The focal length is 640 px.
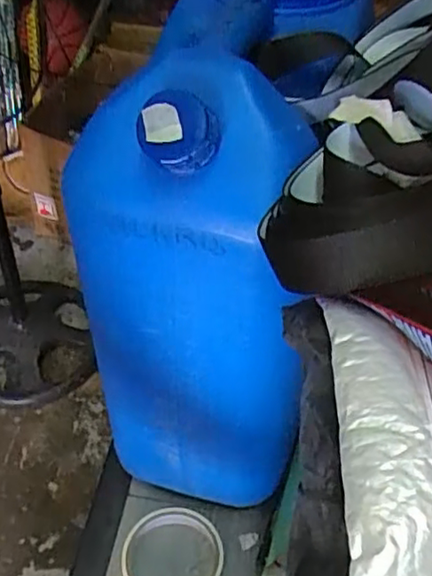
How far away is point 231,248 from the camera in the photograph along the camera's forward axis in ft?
1.188

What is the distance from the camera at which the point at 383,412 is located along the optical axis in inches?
9.25

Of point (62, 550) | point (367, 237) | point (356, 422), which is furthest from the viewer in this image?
point (62, 550)

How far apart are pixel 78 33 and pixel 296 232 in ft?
6.201

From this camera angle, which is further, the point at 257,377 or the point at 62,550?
the point at 62,550

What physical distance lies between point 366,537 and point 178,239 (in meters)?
0.207

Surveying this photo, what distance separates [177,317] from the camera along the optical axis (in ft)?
1.379

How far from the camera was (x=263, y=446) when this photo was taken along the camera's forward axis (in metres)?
0.498

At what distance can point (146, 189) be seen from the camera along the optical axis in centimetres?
36.1

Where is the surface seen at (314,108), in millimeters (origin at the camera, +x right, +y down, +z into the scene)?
(60, -110, 390)

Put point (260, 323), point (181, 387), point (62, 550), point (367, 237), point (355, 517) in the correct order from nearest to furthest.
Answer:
point (355, 517)
point (367, 237)
point (260, 323)
point (181, 387)
point (62, 550)

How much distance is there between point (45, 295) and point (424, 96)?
1.695 meters

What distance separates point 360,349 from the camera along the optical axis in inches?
10.33

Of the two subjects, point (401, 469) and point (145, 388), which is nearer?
point (401, 469)

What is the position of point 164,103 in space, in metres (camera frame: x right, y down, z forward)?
(-0.026, -0.094, 0.325)

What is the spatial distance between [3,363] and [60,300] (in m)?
0.247

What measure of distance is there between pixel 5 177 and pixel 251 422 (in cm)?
202.2

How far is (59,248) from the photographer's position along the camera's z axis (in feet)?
6.773

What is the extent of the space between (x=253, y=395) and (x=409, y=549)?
10.19 inches

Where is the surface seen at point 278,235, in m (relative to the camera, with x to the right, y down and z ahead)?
(0.030, -0.025, 0.303)

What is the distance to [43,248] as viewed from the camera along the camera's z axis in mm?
2045

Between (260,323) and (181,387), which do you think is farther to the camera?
(181,387)

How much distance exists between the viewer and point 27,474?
59.87 inches
